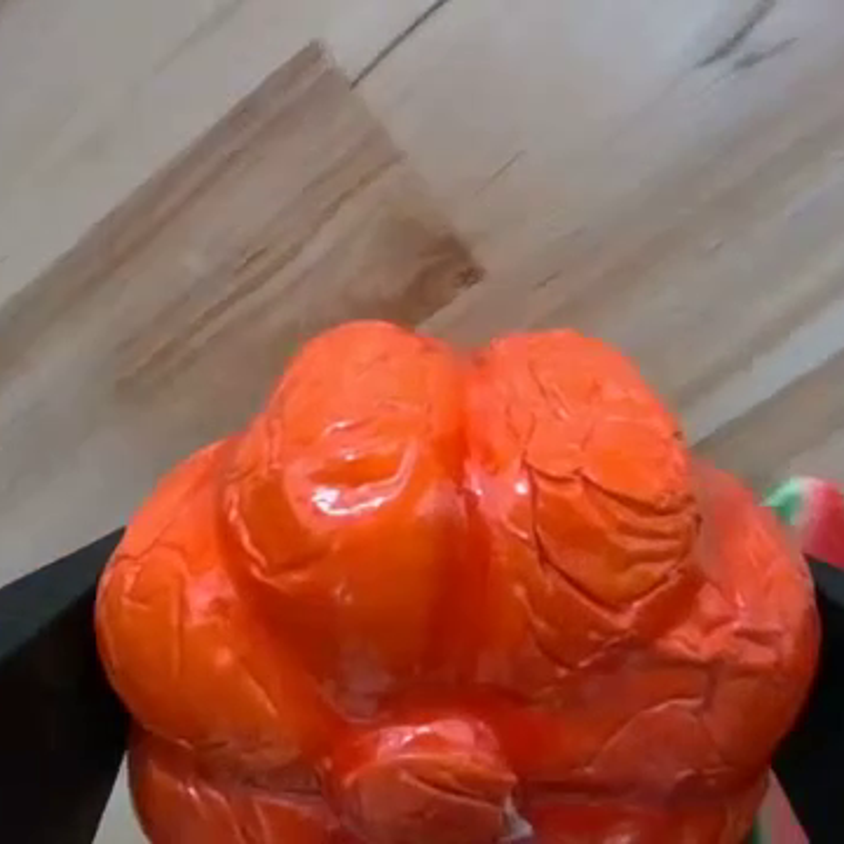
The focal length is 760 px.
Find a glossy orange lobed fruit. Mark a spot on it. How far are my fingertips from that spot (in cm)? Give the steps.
Where the fingertips would meet: pixel (452, 560), depth ≈ 11.0 cm
Glossy orange lobed fruit: pixel (446, 563), depth ≈ 6.3 cm
Forward = object depth - fingertip depth = 6.3 - 11.0 = -4.7 cm
Right of the fingertips ≈ -0.5 cm
Down from the fingertips ≈ -0.8 cm
Distance = sqrt(forward^2 + right^2 + down^2) = sqrt((-4.7)^2 + (-0.5)^2 + (-0.8)^2) = 4.8 cm
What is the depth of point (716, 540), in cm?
7.1
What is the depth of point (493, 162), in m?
0.120
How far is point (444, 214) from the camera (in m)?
0.123
